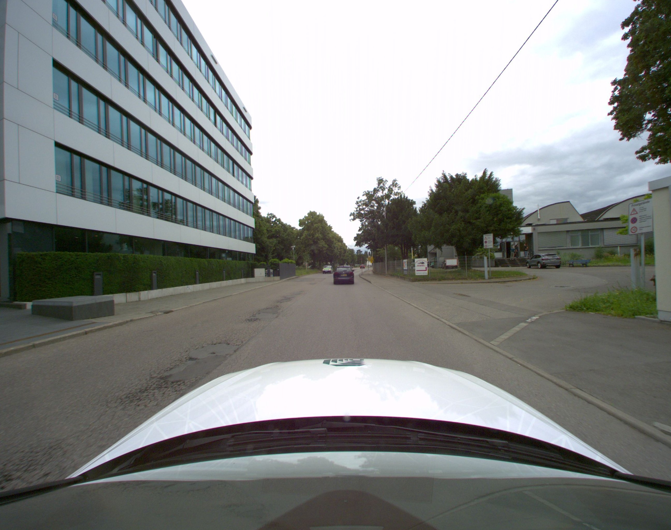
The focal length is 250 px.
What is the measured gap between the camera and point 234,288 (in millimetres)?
19151

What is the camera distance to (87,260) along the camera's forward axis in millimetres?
10585

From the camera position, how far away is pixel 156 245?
41069 mm

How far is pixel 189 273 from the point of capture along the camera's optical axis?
1648 cm

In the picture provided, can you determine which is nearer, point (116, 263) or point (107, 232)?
point (116, 263)

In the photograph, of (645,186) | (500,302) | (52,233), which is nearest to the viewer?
(645,186)

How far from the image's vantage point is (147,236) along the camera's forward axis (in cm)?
1568

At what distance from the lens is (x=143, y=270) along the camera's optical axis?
1264cm

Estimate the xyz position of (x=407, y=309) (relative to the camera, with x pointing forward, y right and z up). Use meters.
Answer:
(8.73, 2.36, -1.57)

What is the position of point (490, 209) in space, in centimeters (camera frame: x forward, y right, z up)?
(1863, 1113, 396)

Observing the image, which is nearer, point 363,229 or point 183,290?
point 183,290

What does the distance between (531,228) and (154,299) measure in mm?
41487

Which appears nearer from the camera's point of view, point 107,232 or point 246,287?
point 107,232

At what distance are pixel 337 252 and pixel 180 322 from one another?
229 ft

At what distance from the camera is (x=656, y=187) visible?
5.04 metres

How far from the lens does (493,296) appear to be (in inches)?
411

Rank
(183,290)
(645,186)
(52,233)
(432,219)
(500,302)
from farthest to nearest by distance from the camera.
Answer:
(432,219)
(183,290)
(52,233)
(500,302)
(645,186)

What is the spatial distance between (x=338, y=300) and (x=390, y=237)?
1794cm

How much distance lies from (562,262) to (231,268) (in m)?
33.5

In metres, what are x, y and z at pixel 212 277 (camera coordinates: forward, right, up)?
(19.35, -9.84, -1.07)

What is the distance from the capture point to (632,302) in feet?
19.6

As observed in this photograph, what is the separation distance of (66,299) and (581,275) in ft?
92.0

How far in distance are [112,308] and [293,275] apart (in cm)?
2802
